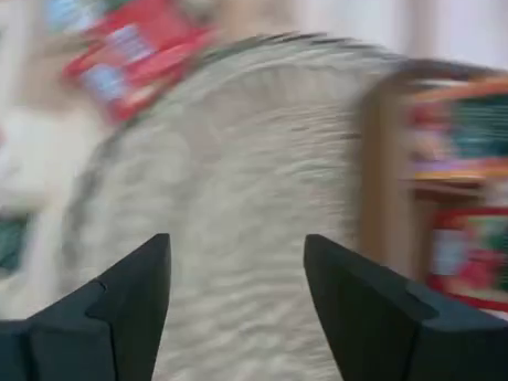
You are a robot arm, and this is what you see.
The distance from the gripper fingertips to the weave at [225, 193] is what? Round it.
approximately 16 cm
